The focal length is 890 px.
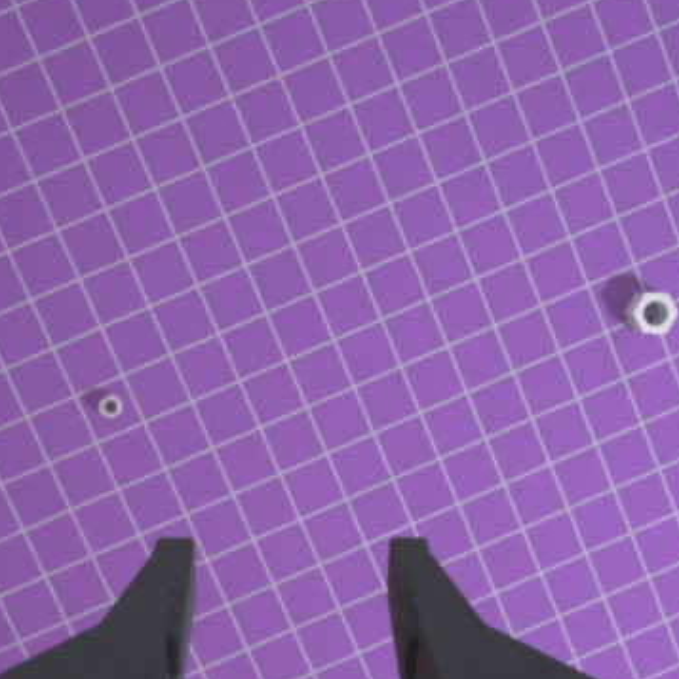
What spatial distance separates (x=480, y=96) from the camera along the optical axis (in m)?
0.427

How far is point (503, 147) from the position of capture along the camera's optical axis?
0.431 metres

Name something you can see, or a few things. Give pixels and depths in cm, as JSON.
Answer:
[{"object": "nut", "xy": [105, 411], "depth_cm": 41.3}]

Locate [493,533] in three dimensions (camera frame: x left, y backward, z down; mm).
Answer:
(-76, -445, 96)

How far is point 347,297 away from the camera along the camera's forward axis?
0.427m

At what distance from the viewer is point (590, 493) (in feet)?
1.474

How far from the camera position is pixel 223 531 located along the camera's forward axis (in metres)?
0.429

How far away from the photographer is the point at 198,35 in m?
0.409

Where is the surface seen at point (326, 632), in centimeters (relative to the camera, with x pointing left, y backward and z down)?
(0.7, -43.9, 14.6)

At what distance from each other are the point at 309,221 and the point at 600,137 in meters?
0.146

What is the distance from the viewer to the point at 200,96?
41.2cm

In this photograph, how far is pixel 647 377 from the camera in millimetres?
448

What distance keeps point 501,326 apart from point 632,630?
170 mm

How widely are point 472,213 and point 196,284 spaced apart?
13.6 cm
